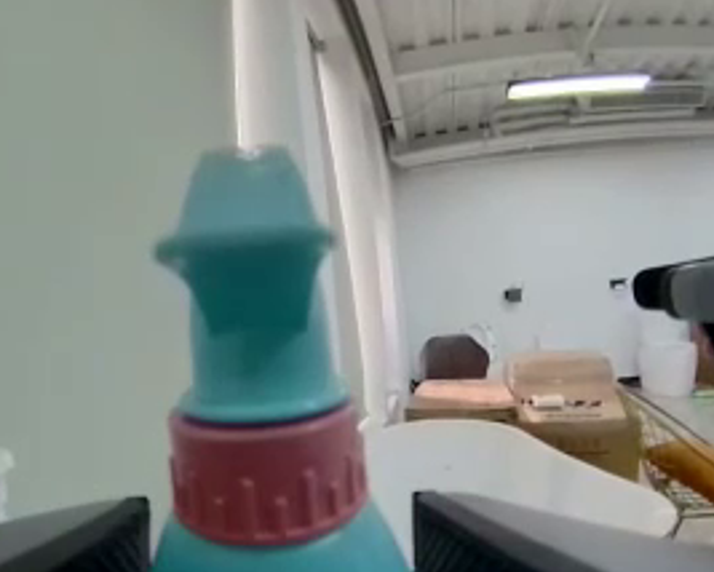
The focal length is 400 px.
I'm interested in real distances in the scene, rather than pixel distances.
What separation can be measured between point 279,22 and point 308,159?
498 millimetres

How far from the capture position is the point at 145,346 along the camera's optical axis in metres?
0.585

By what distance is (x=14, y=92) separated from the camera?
370 millimetres

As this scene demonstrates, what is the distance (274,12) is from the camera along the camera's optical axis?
1.174m

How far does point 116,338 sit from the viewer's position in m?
0.522

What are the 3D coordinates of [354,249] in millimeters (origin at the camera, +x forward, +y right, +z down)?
(2134, -12, -191)

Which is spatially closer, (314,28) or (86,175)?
(86,175)

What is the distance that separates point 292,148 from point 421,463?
4.081 feet

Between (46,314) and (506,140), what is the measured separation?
4180 millimetres

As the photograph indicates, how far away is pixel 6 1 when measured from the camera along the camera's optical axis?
1.138 feet

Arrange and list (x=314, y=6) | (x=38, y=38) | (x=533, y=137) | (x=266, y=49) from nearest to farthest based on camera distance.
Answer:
(x=38, y=38), (x=266, y=49), (x=314, y=6), (x=533, y=137)

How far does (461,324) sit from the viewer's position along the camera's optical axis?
413.1 cm

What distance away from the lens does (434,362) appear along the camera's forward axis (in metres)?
2.445

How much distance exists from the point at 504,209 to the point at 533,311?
1051 millimetres

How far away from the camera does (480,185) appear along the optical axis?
13.654 feet

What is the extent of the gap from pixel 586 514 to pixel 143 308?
112.2 centimetres

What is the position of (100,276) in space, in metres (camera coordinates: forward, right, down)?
(0.504, -0.366, -0.017)

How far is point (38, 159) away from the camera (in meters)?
0.409

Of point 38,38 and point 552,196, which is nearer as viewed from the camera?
point 38,38

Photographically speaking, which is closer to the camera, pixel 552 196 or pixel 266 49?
pixel 266 49

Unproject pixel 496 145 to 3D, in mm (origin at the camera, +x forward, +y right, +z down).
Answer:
(3947, 1400, -1384)

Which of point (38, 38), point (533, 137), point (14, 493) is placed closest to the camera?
point (14, 493)

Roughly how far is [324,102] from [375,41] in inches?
27.64
